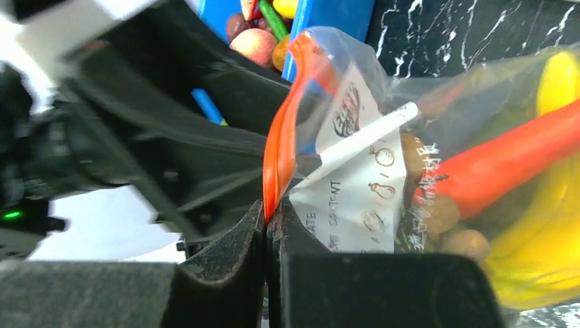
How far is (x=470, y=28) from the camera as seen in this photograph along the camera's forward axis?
1.065 feet

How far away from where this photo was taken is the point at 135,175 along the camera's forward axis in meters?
0.147

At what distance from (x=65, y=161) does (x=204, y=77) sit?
0.087 m

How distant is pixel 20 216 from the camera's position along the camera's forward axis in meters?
0.207

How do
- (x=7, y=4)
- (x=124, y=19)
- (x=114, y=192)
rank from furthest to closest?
(x=114, y=192), (x=124, y=19), (x=7, y=4)

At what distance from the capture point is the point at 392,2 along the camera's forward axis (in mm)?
401

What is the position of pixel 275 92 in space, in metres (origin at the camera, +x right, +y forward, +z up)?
(-0.008, 0.181, 0.038)

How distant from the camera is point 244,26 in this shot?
53.5 cm

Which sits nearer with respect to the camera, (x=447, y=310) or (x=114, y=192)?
(x=447, y=310)

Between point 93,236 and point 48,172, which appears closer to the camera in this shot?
point 48,172

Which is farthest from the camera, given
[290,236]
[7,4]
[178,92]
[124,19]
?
[178,92]

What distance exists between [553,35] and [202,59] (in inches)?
10.99

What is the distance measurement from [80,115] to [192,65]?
0.064 meters

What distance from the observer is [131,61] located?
153 millimetres

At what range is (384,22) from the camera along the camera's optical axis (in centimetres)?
40.8

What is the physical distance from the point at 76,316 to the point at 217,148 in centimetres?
11.5

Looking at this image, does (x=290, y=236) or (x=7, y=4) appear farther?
(x=7, y=4)

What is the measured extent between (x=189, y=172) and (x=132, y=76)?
0.050 meters

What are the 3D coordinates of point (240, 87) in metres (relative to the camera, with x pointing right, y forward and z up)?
(-0.027, 0.185, 0.042)

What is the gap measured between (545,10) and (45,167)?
15.00 inches

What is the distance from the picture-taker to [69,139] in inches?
6.86

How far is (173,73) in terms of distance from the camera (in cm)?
17.8

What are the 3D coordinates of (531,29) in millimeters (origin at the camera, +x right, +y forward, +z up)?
(204, 284, 113)
